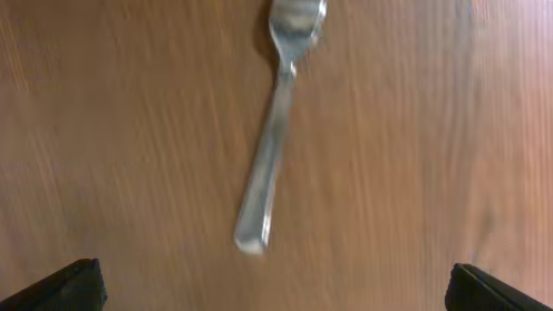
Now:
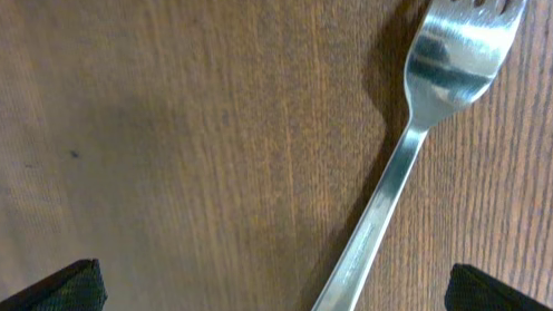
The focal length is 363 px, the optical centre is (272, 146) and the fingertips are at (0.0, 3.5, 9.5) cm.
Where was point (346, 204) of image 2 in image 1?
[253, 130]
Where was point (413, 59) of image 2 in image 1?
[274, 22]
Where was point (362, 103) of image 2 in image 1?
[255, 60]
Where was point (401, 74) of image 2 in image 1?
[270, 33]
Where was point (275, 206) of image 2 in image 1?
[208, 141]
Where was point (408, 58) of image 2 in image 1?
[270, 22]
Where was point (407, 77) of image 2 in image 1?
[274, 34]
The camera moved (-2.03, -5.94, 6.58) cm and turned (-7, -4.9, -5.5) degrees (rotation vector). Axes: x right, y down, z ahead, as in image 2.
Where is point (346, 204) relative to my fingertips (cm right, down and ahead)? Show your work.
Match in image 1: (253, 130)
Lens distortion: small
Corrected for the turn = (253, 130) rotated by (7, 4.9, 5.5) degrees = (288, 85)
Parallax in y = 85 − 204 = -119 px
Pixels from centre = 85 − 146 = -61 px
Depth = (focal length × move down − pixels from centre × move ahead) / parallax = (363 × (-5.94) − (-61) × 6.58) / (-119) = (-2156.22 − (-401.38)) / (-119) = -1754.84 / (-119) = 14.7 cm
Right of the camera = (x − centre x) × depth / focal length = (346 − 272) × 14.7 / 363 = 3.0 cm
Down from the camera = (y − centre y) × depth / focal length = (204 − 146) × 14.7 / 363 = 2.3 cm
Offset = (right, down, depth) − fingertips = (3.0, 2.3, 14.7) − (0.0, 3.5, 9.5) = (3.0, -1.2, 5.2) cm
Is that point where the fingertips would close? no
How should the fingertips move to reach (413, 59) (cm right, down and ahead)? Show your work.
Match in image 1: (274, 22)
Lens distortion: small
Corrected for the turn = (274, 22) rotated by (7, 4.9, 5.5) degrees = (321, -28)
Parallax in x = 321 − 413 = -92 px
Pixels from centre = 321 − 272 = 49 px
Depth = (focal length × move right − pixels from centre × move ahead) / parallax = (363 × (-2.03) − 49 × 6.58) / (-92) = (-736.89 − 322.42) / (-92) = -1059.31 / (-92) = 11.5 cm
Right of the camera = (x − centre x) × depth / focal length = (413 − 272) × 11.5 / 363 = 4.5 cm
Down from the camera = (y − centre y) × depth / focal length = (59 − 146) × 11.5 / 363 = -2.8 cm
Offset = (right, down, depth) − fingertips = (4.5, -2.8, 11.5) − (0.0, 3.5, 9.5) = (4.5, -6.3, 2.0) cm
Is that point where the fingertips would close? no
